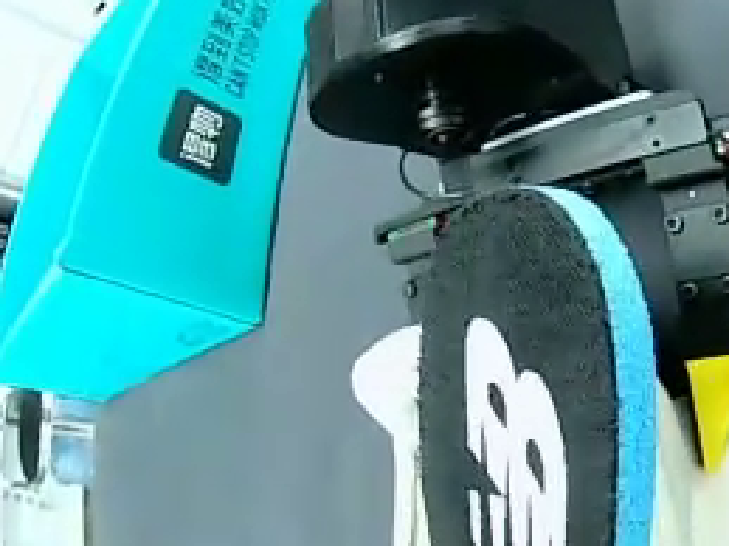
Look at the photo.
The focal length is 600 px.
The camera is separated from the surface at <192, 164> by 0.37 m.
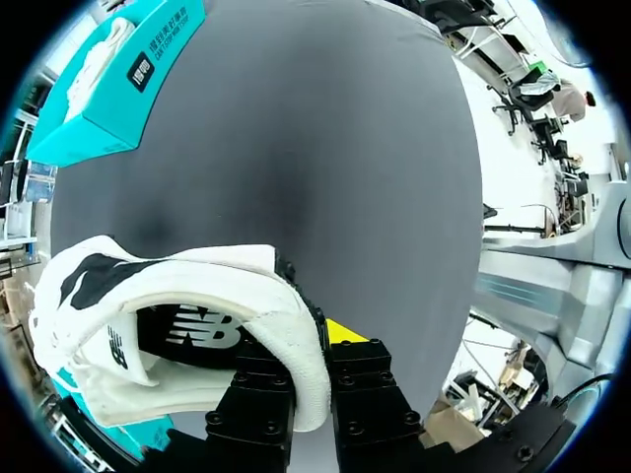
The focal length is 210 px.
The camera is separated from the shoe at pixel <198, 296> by 0.07 m.
